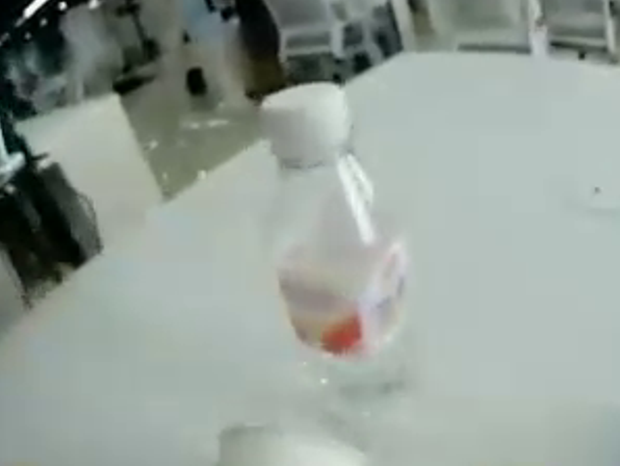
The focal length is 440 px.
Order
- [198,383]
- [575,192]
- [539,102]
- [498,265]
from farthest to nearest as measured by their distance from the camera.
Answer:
[539,102] > [575,192] > [498,265] > [198,383]

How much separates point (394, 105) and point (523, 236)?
0.398 m

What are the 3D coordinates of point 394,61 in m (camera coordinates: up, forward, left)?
(0.400, 0.963, -0.201)

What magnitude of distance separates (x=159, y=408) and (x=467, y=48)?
7.581ft

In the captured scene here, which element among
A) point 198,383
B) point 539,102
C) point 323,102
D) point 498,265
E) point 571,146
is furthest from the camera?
point 539,102

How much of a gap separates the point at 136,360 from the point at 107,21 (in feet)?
16.363

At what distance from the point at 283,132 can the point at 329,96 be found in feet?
0.069

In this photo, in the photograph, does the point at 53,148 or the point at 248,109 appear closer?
the point at 53,148

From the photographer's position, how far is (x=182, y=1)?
3624mm

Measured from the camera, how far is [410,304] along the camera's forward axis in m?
0.306

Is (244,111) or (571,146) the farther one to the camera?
(244,111)

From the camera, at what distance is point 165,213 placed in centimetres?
53.2

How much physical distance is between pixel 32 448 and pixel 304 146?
29.4 centimetres

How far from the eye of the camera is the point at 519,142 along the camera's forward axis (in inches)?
19.04

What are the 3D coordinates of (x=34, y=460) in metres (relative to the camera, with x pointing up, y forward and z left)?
(-0.162, 0.242, 0.197)

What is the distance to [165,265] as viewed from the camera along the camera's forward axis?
1.402ft

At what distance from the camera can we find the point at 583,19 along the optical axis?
2.126 meters

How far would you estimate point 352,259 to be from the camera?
0.562 ft

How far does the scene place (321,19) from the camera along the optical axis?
102.20 inches

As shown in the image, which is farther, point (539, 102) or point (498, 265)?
point (539, 102)

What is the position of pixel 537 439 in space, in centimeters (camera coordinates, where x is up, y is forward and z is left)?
(-10.4, 19.5, -12.5)

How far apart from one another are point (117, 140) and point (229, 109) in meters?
2.291

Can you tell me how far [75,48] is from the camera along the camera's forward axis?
401.0 cm
